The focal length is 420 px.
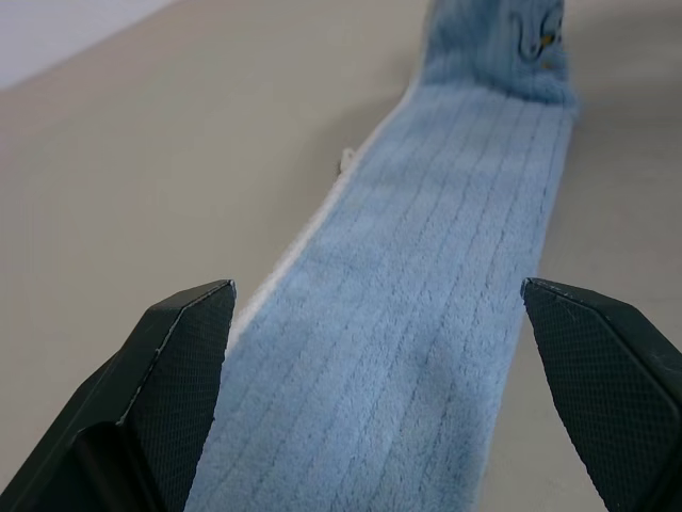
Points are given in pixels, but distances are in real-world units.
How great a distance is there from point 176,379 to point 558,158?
21.0 centimetres

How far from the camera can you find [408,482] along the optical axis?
120 millimetres

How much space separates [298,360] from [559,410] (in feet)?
0.283

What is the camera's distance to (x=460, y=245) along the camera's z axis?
0.177m

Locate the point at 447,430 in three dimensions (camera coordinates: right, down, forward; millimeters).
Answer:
(32, 53, 128)

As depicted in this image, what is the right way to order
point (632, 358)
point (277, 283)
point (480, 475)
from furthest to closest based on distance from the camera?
point (277, 283), point (480, 475), point (632, 358)

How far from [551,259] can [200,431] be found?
0.149 metres

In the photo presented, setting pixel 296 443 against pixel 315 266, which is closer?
pixel 296 443

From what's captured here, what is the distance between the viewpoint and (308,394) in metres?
0.139

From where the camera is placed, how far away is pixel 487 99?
0.256 meters

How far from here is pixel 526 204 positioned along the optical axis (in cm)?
19.2

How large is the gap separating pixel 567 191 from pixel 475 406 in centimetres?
12.1

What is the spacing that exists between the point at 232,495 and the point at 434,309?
90 millimetres

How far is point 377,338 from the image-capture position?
0.150m

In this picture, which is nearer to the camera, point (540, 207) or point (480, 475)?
point (480, 475)

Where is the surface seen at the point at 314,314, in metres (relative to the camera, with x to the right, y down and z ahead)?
(-0.010, 0.022, 0.163)

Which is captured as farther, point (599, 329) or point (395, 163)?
point (395, 163)

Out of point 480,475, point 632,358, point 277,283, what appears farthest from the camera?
point 277,283

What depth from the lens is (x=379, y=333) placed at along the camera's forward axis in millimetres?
151

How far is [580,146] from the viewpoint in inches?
8.61

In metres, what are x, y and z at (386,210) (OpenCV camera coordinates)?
(0.022, -0.022, 0.200)

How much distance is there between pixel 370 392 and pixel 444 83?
21.7 cm

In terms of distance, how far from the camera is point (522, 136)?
226 mm
